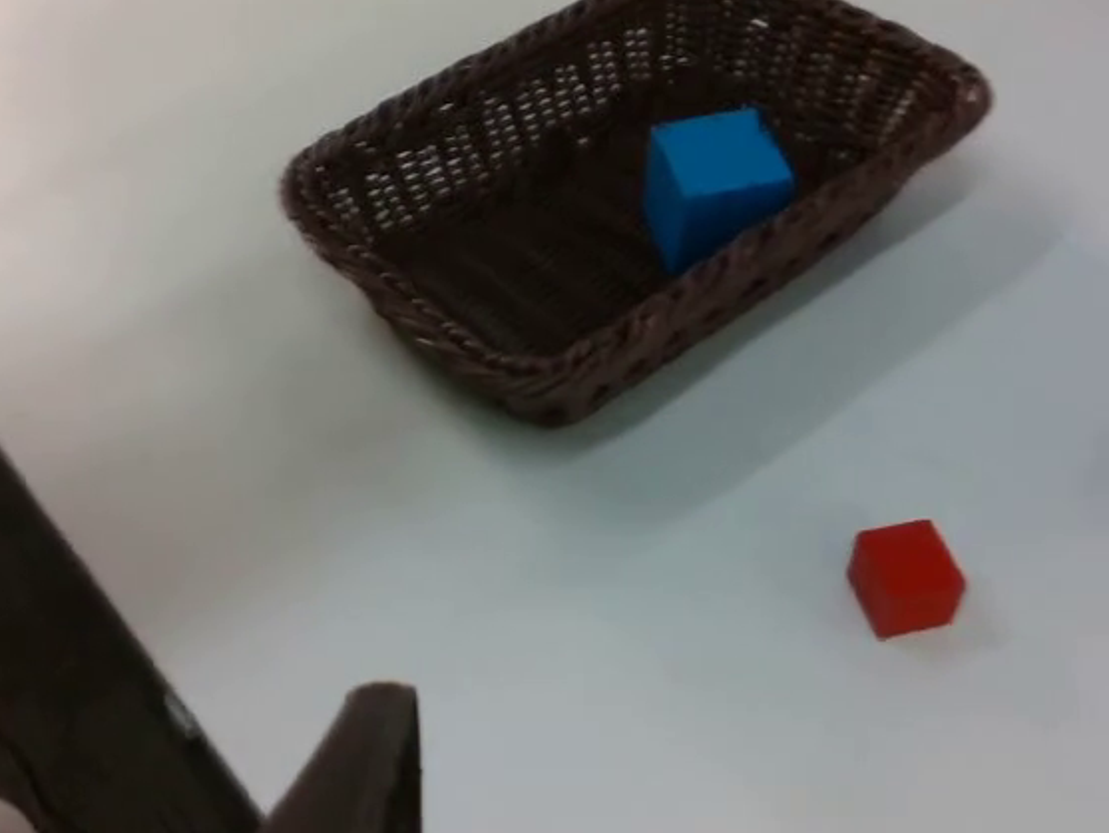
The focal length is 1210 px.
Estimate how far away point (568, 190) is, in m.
0.617
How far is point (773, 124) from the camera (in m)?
0.639
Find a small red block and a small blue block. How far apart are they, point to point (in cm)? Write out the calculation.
Small red block: at (906, 580), depth ~ 42.9 cm
Small blue block: at (717, 178), depth ~ 52.5 cm
Difference in the image plane ~ 16.9 cm
Depth difference = 52.5 - 42.9 = 9.6 cm
Total distance = sqrt(difference in the image plane**2 + depth difference**2) = sqrt(16.9**2 + 9.6**2) = 19.4 cm
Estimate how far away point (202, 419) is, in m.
0.538
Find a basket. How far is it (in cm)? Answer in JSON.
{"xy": [478, 202], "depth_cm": 60.9}
